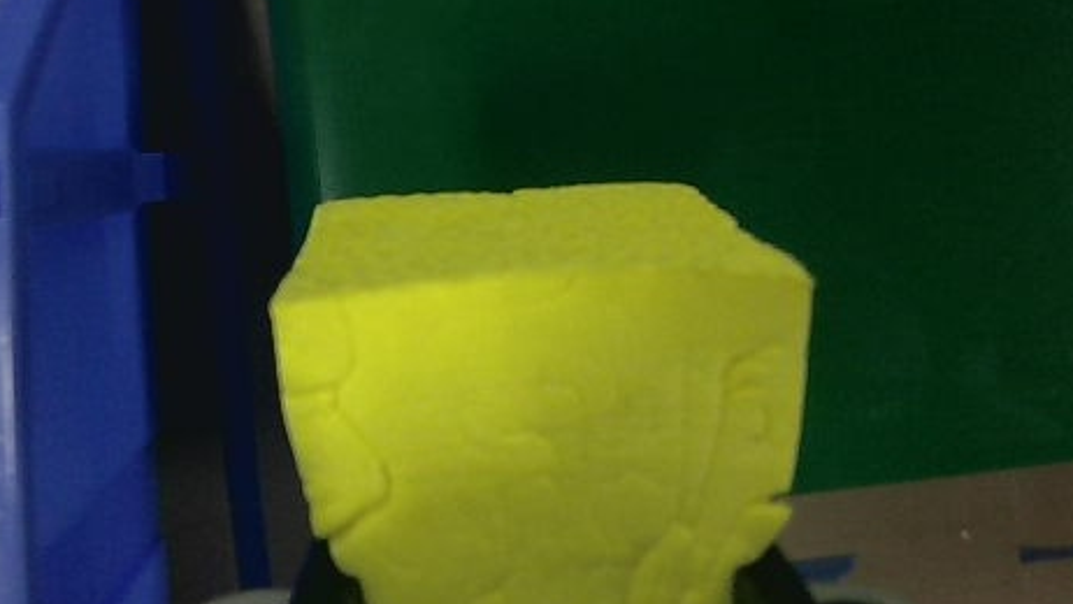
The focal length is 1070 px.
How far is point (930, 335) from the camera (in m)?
0.263
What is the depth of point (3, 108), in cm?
19.9
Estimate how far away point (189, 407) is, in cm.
33.5
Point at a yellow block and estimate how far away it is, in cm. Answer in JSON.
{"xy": [544, 386], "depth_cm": 12.0}
